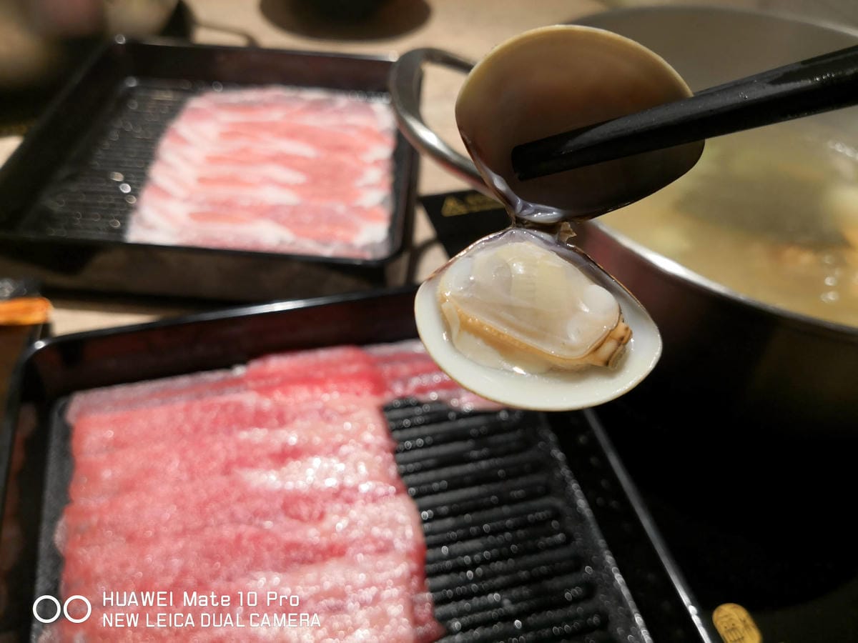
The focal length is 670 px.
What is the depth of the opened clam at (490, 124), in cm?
12.8
